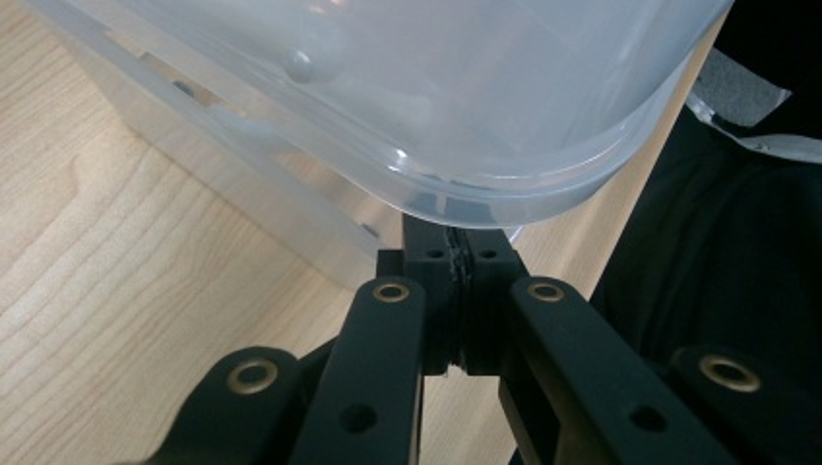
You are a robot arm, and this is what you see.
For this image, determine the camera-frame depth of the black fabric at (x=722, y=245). about 29.8 cm
